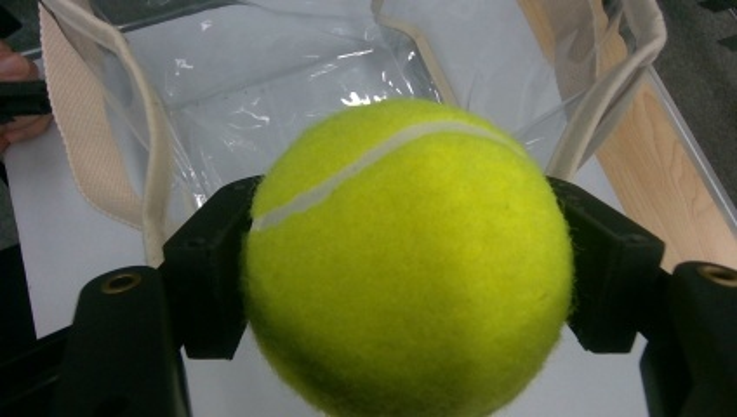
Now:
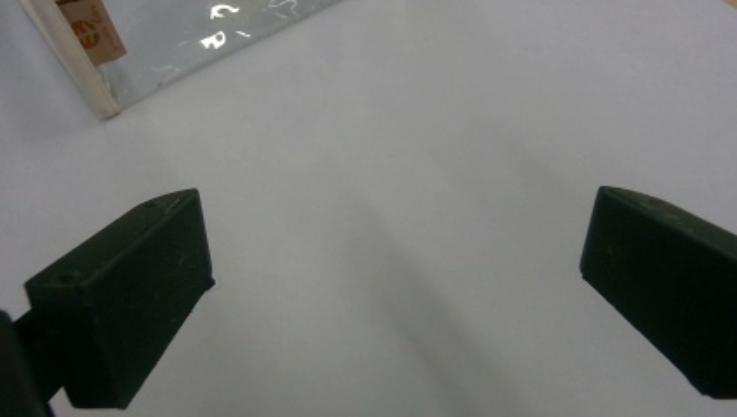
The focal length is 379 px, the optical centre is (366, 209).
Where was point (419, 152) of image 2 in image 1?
out of view
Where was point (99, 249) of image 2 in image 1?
on the gripper
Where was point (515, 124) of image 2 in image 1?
out of view
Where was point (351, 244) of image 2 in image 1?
out of view
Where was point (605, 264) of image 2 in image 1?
on the gripper
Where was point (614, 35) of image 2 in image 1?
[596, 366]
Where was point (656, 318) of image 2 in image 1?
on the gripper
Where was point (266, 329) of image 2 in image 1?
out of view
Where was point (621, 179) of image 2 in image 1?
out of view
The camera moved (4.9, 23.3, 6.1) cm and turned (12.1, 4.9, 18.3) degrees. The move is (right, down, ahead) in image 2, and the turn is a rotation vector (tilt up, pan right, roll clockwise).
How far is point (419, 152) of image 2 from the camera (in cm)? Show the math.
Match in image 1: out of view, so can't triangulate
Estimated depth ≈ 19.5 cm
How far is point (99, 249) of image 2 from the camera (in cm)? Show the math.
Match in image 1: it moves with the camera, so can't triangulate
Estimated depth ≈ 6.2 cm
